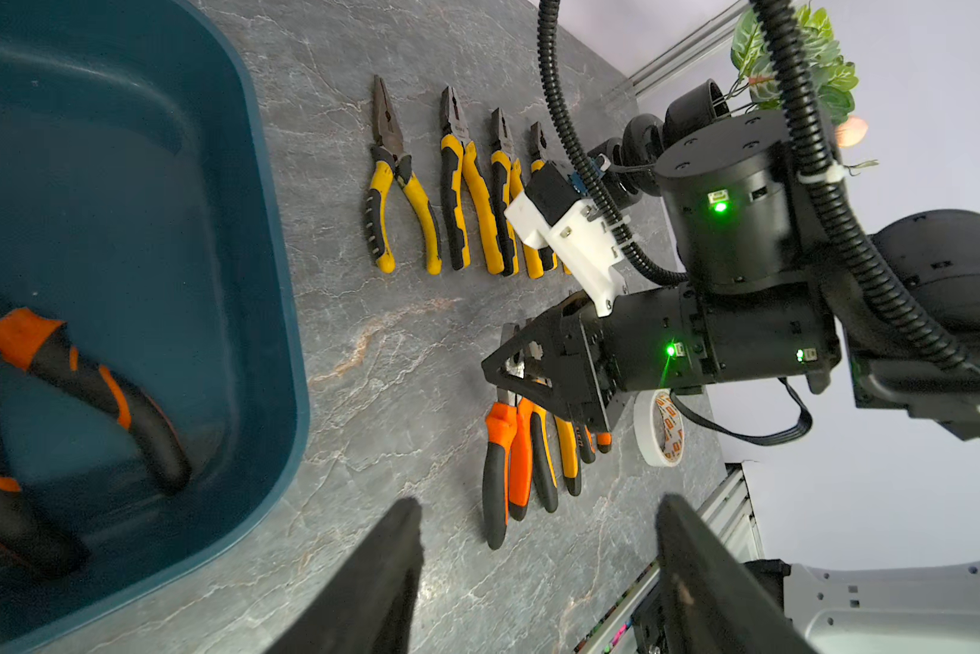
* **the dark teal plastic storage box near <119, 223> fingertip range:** 24.9cm
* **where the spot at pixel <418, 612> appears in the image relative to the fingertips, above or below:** below
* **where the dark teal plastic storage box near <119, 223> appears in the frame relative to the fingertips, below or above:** above
